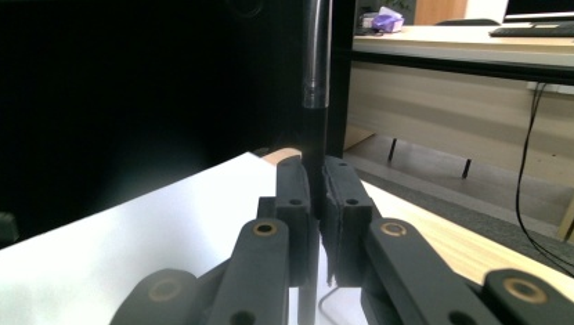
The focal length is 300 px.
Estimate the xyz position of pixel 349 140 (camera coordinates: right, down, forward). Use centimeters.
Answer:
(41.7, -14.9, 201.3)

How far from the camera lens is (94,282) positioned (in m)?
0.346

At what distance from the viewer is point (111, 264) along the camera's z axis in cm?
36.8

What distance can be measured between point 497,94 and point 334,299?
127.8 centimetres

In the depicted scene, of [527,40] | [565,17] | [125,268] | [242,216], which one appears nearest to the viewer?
[125,268]

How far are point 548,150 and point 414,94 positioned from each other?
0.547m

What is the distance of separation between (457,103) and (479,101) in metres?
0.085

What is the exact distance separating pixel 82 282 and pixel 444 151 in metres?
1.441

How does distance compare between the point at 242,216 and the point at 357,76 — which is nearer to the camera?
the point at 242,216

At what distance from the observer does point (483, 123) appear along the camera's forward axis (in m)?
1.219

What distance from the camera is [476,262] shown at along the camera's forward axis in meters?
0.350

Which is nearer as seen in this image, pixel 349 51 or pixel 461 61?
pixel 461 61

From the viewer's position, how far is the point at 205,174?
1.788 ft

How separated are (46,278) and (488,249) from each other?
0.537 m

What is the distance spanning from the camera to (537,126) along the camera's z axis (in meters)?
1.088

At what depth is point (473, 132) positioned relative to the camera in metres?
1.262

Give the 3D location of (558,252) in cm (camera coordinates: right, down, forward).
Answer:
(103.5, 34.3, 114.3)

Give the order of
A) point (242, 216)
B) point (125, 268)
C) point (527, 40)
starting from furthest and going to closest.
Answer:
point (527, 40) → point (242, 216) → point (125, 268)

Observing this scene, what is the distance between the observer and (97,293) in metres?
0.331

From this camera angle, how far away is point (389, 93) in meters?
1.498

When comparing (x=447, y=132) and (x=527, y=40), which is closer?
(x=527, y=40)

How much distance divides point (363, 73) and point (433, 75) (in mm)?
369

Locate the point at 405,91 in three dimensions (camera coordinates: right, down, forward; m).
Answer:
(0.567, -0.337, 1.428)
